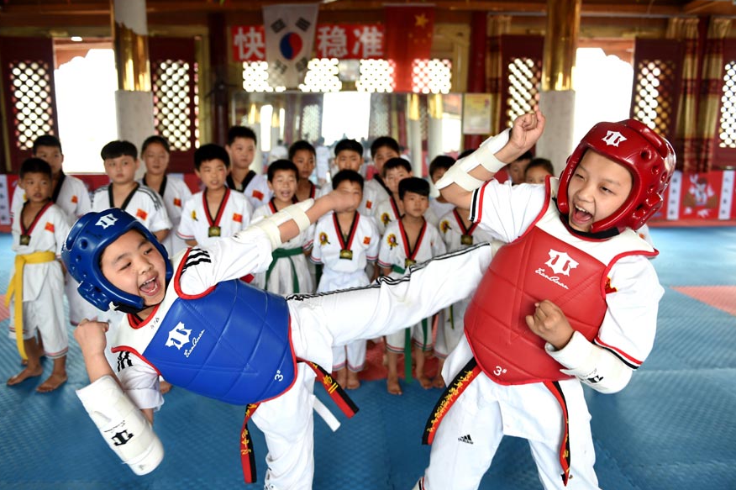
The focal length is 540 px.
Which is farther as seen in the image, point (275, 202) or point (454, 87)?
point (454, 87)

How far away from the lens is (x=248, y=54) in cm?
908

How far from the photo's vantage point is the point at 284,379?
1.93 m

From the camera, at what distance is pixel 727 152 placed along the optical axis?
34.1ft

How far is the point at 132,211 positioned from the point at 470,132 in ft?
23.5

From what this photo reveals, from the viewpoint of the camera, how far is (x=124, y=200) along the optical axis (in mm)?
3526

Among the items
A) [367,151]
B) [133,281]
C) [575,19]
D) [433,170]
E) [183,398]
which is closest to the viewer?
[133,281]

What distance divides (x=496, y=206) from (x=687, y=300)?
4.57m

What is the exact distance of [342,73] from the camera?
953cm

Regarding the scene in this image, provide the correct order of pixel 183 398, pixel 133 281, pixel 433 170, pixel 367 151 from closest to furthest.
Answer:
pixel 133 281
pixel 183 398
pixel 433 170
pixel 367 151

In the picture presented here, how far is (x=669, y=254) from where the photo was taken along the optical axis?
7591mm

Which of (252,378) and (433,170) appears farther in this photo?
(433,170)

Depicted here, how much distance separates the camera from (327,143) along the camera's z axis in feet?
29.3

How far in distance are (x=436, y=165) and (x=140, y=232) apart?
2752mm

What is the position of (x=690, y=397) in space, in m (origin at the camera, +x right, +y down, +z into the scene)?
(2.03, 0.97, 3.41)

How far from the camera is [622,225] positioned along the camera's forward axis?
1624 mm

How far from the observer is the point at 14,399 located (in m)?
3.36

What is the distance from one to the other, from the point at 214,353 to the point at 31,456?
1695 mm

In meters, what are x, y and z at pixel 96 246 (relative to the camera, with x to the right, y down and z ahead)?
(-0.81, 0.01, 1.60)

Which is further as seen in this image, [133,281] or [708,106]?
[708,106]

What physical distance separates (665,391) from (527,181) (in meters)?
1.64

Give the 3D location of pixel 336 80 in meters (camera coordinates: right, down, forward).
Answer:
(-0.56, -2.94, 9.61)

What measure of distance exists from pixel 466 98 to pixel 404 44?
1426 millimetres
